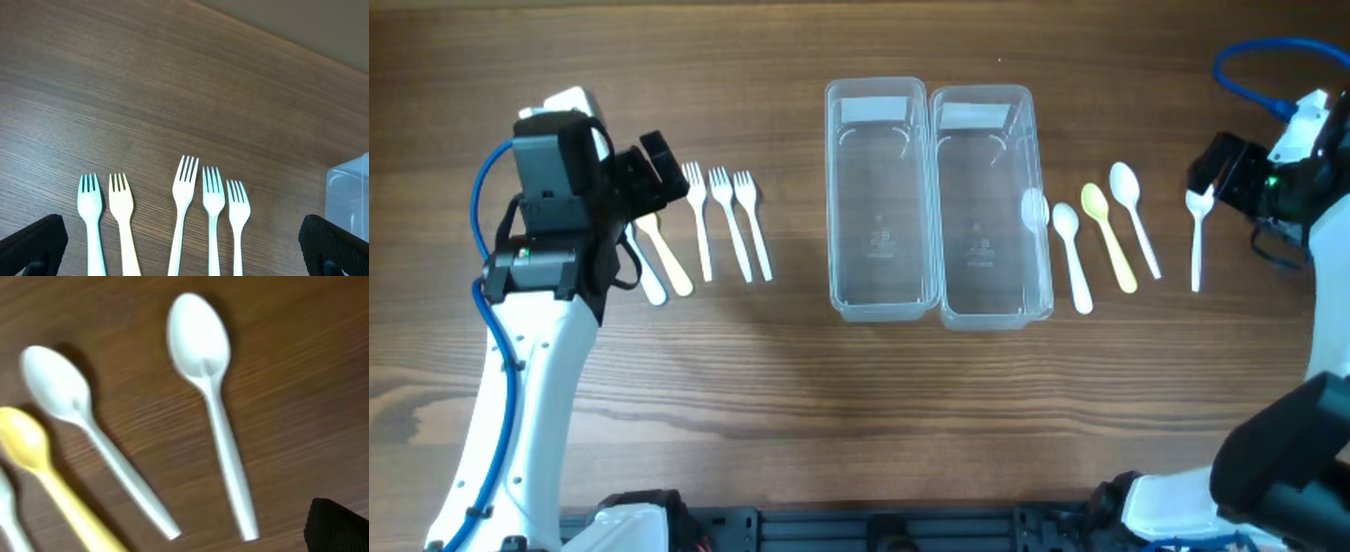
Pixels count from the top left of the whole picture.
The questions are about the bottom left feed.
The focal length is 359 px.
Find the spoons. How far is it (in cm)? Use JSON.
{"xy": [199, 351], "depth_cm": 24.2}
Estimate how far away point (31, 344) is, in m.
0.272
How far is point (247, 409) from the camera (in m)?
0.240
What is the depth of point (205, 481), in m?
0.243
